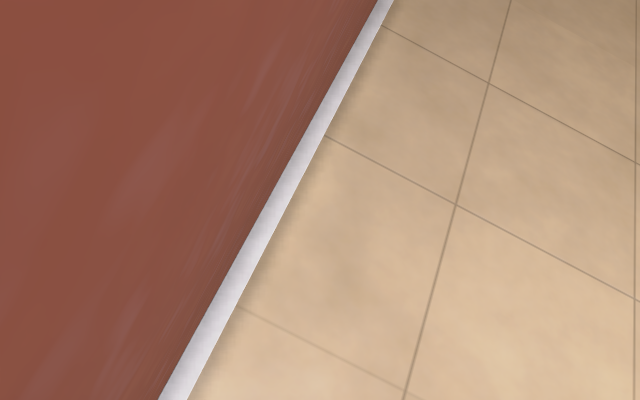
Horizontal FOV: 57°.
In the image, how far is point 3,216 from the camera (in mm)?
86

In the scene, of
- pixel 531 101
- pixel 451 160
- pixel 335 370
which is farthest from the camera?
pixel 531 101

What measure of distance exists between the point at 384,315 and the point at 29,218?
1140 mm

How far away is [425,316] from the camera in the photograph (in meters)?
1.229

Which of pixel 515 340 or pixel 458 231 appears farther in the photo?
pixel 458 231

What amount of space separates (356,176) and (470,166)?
336 mm

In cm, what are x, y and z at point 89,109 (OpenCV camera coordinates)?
(-3.8, -1.5, 9.7)

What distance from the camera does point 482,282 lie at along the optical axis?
132.8 cm

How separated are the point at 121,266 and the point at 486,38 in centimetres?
186.4

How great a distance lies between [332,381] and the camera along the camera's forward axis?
3.563 feet

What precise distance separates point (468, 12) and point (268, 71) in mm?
1803

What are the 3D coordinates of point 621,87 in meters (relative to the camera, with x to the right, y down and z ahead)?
(1.004, -0.375, 1.975)

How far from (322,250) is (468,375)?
0.385 metres

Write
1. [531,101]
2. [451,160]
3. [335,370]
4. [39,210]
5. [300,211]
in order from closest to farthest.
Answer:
1. [39,210]
2. [335,370]
3. [300,211]
4. [451,160]
5. [531,101]

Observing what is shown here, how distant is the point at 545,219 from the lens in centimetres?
150.6

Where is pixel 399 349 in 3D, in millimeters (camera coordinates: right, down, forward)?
(156, 294, 1167)

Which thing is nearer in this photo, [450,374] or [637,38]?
[450,374]

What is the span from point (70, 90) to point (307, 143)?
46.94 inches

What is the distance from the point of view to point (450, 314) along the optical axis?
4.108 feet

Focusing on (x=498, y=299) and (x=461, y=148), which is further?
(x=461, y=148)

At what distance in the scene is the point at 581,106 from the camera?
183.7cm

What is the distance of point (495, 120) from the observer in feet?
5.444

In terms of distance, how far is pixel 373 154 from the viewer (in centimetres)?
143.3
